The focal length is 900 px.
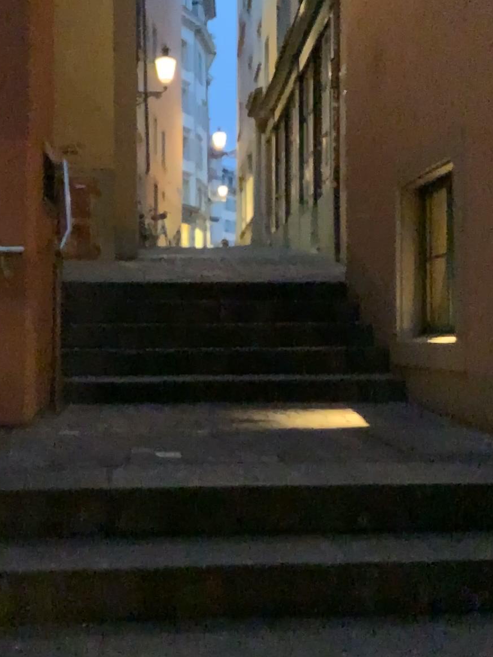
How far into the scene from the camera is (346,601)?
269cm

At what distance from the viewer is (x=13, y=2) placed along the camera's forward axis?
4.23 m

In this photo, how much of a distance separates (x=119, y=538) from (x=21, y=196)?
202 cm

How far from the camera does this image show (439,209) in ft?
15.5

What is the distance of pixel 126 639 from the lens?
238 centimetres

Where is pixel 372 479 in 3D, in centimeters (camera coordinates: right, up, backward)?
(42, -50, -307)

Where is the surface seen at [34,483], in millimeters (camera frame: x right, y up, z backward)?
(-686, -501, -2904)

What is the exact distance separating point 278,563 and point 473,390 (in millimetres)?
1992

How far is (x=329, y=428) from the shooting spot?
4097 mm

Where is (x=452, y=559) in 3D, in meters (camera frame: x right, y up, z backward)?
(0.62, -0.69, -2.78)

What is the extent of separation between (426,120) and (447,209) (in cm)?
59

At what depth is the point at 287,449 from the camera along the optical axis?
11.7ft

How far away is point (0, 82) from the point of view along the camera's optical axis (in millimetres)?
4202

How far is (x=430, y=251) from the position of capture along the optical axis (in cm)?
489

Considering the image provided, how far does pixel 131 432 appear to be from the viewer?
151 inches
